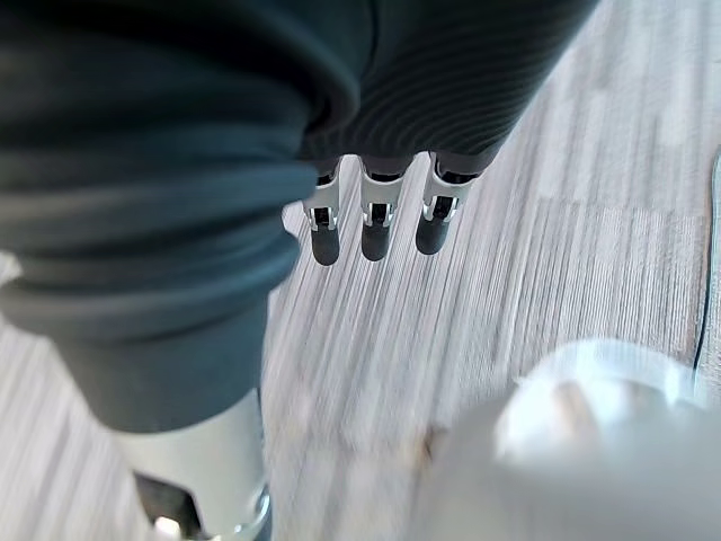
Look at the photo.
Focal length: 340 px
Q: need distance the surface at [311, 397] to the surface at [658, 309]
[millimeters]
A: 530 mm
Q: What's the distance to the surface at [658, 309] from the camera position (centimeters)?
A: 47.7 cm
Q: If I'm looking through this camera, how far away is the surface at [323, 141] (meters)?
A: 0.080 m
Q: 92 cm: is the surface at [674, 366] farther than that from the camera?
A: no
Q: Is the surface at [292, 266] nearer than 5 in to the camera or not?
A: yes
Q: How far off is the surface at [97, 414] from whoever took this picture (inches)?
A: 2.3 in
